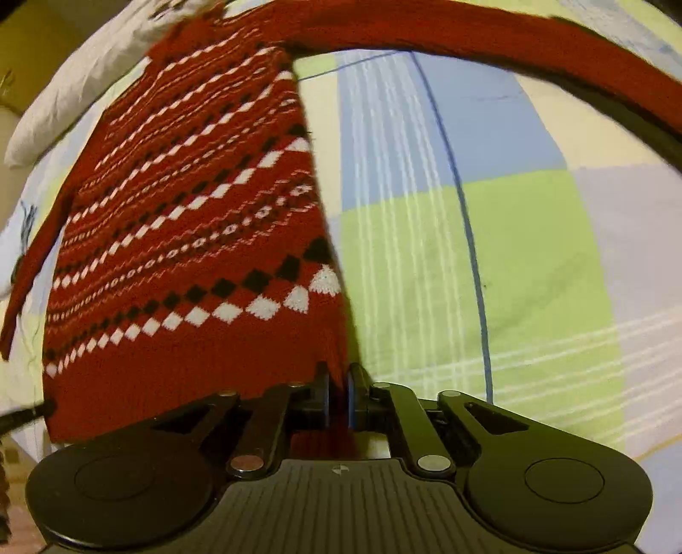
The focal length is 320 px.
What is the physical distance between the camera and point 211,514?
0.04 meters

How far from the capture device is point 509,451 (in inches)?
2.30

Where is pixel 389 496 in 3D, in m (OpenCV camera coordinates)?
(0.009, 0.036, 0.049)

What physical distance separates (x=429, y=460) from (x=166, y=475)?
0.05 meters

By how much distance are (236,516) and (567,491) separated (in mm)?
61

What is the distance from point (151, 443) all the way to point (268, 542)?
0.04 metres

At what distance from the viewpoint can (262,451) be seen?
6.3 centimetres

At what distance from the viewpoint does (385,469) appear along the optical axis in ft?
0.19

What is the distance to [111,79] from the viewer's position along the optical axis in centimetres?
46.4

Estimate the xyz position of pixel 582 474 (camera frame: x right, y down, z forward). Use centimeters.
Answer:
(5.0, 3.7, 4.4)

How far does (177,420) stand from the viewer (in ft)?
0.24

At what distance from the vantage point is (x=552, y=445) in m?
0.06

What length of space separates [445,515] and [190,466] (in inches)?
1.98

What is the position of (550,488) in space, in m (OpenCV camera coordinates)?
(0.040, 0.037, 0.043)

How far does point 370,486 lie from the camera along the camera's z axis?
0.172ft

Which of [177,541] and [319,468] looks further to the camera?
[319,468]

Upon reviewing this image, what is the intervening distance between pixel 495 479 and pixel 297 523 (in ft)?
0.13

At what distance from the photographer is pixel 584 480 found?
0.139 feet
